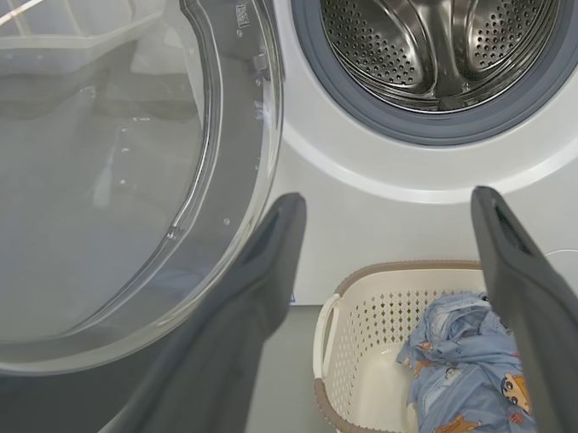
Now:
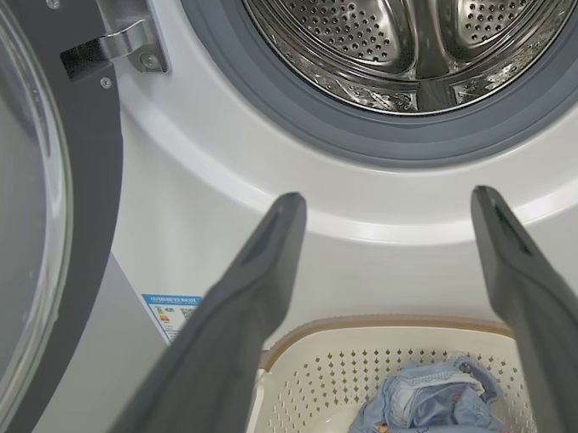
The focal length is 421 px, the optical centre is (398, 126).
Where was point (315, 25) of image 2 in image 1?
[356, 58]
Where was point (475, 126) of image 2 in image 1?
[483, 115]
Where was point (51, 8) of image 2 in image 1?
[237, 36]
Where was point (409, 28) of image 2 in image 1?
[430, 58]
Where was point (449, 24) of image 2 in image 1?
[462, 54]
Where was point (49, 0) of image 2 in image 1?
[238, 32]
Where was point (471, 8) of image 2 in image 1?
[478, 41]
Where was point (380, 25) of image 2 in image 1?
[407, 56]
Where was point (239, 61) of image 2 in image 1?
[329, 71]
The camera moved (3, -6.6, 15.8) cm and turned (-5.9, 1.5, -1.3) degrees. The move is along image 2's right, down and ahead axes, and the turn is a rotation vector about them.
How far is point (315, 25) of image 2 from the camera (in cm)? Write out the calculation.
Same point in image 1: (356, 58)
Lens distortion: small
With the camera's turn undone = (356, 58) rotated by (5.9, -1.5, 1.3) degrees = (346, 11)
Shift in x = 346 - 315 = 31 px
Pixels from centre = 346 - 398 = -52 px
Depth = (focal length × move right - pixels from centre × move ahead) / shift = (421 × 3 - (-52) × 15.8) / 31 = (1263 - (-821.6)) / 31 = 2084.6 / 31 = 67.2 cm
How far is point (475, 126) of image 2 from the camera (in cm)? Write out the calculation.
Same point in image 1: (483, 115)
Lens distortion: small
With the camera's turn undone = (483, 115) rotated by (5.9, -1.5, 1.3) degrees = (473, 73)
Shift in y = 73 - 126 = -53 px
Pixels from centre = 73 - 126 = -53 px
Depth = (focal length × move down - pixels from centre × move ahead) / shift = (421 × (-6.6) - (-53) × 15.8) / (-53) = (-2778.6 - (-837.4)) / (-53) = -1941.2 / (-53) = 36.6 cm
